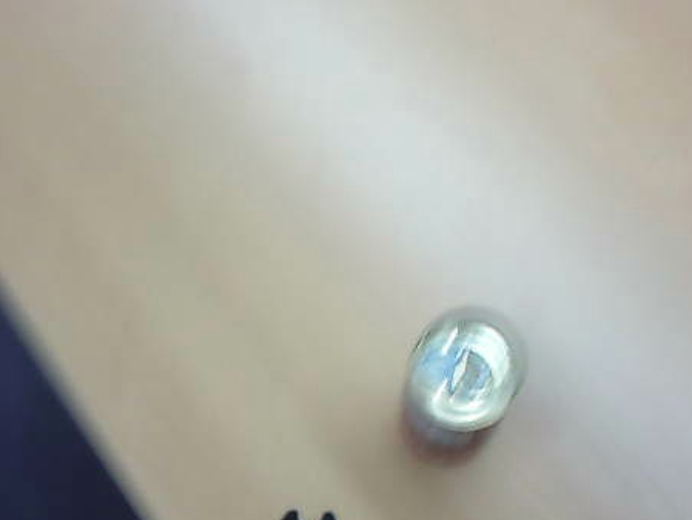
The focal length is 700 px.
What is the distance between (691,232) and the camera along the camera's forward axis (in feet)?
1.445

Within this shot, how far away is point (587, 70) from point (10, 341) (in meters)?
0.424

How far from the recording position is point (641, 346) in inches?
16.06

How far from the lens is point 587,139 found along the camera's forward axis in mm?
469

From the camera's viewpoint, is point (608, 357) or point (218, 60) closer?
point (608, 357)

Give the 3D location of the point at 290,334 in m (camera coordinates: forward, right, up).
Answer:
(0.409, -0.032, -0.043)

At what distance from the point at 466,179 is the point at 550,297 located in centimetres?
9.4

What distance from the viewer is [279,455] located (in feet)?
1.243

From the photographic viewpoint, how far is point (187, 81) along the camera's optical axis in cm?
48.4

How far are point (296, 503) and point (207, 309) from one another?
4.82 inches

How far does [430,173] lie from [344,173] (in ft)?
0.185

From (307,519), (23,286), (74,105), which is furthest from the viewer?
(74,105)

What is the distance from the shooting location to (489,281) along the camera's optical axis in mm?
425

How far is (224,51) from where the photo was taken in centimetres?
49.5

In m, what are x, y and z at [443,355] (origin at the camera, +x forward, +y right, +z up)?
(0.335, 0.047, -0.046)

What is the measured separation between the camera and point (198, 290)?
1.376 feet

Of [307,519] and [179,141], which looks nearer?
[307,519]

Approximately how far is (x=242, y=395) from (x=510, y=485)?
15.5 centimetres

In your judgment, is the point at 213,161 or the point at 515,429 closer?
the point at 515,429

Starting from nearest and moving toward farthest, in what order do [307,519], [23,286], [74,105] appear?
[307,519] < [23,286] < [74,105]

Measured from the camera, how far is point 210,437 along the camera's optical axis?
38.3 cm

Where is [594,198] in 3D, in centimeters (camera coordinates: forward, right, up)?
(45.0, 16.1, 4.0)

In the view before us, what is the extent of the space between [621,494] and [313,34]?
0.358 meters
